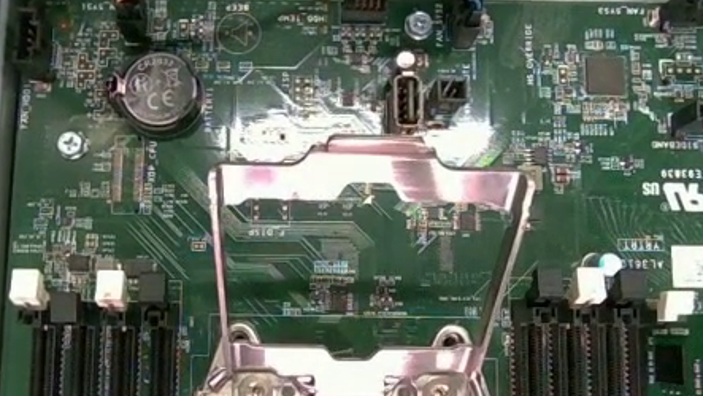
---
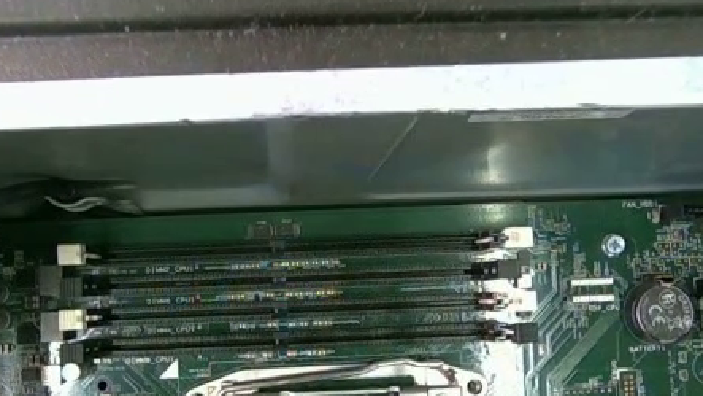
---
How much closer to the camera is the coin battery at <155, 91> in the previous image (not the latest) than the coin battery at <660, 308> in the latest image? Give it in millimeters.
47 millimeters

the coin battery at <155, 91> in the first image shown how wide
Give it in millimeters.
about 23 millimeters

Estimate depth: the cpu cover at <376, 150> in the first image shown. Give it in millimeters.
about 117 millimeters

